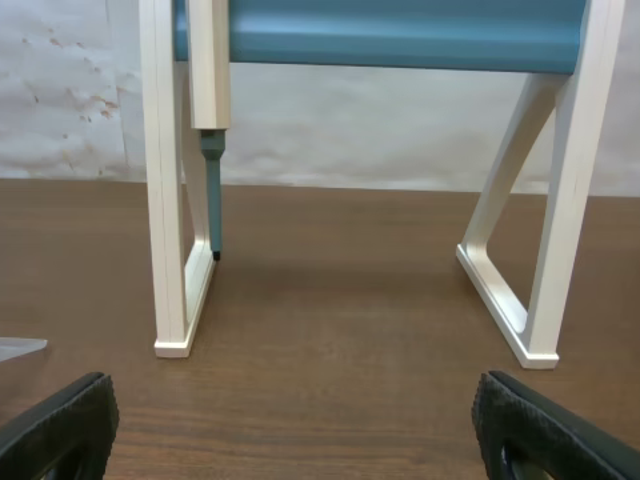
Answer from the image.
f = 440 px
If I pad the canvas so the pipette ends up centred, which side needs no padding, left or right?
Right.
In the camera image, does the pipette fail to be on the gripper's left?
No.
